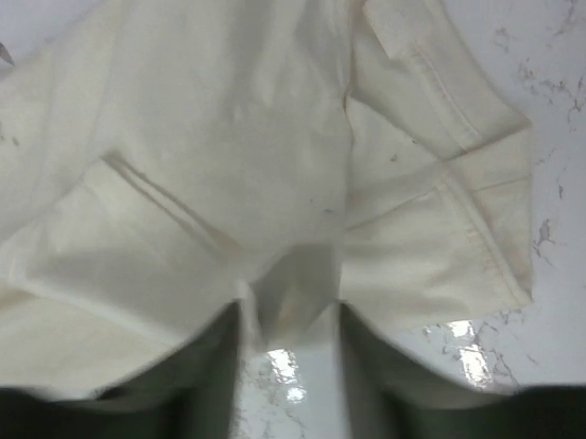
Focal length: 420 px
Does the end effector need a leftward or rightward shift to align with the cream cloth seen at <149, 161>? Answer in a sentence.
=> The side of the gripper that the cream cloth seen at <149, 161> is on is the left.
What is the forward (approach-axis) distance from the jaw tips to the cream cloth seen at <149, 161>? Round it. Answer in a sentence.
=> Along the tool axis, the cream cloth seen at <149, 161> sits beyond the tool tip by 4 in.
